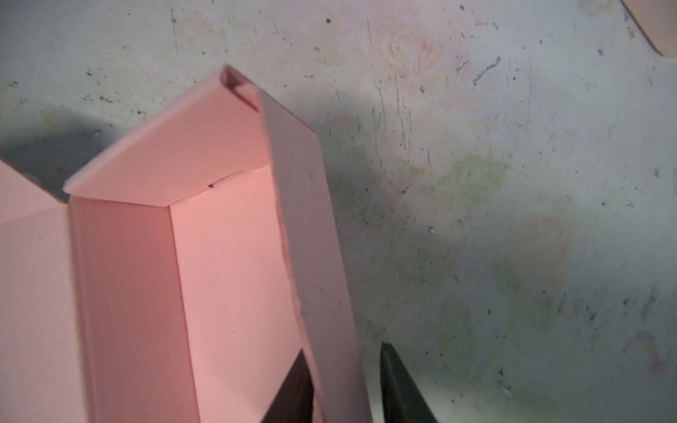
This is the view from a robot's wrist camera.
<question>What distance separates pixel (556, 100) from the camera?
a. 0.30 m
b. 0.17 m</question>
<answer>b</answer>
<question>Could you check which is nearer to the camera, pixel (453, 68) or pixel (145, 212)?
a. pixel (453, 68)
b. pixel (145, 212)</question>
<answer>b</answer>
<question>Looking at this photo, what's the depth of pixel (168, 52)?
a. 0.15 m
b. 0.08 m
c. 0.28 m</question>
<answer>a</answer>
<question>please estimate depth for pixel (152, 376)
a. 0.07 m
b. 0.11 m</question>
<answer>b</answer>
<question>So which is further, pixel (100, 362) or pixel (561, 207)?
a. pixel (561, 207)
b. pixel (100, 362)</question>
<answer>a</answer>
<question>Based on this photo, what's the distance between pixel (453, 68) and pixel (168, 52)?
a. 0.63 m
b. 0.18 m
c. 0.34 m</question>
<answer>b</answer>
